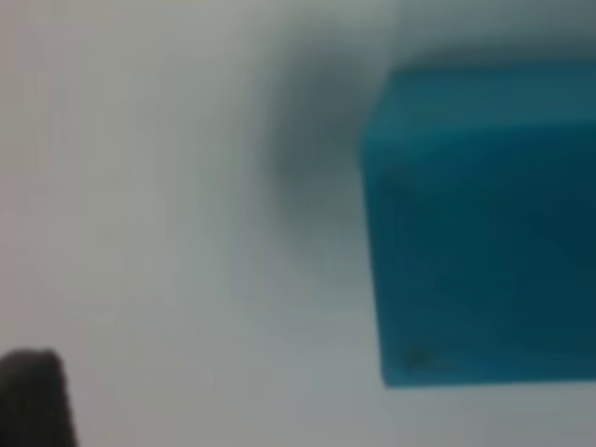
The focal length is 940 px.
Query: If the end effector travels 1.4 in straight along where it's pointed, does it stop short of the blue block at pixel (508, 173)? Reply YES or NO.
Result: NO
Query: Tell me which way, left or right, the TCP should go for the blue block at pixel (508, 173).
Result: right
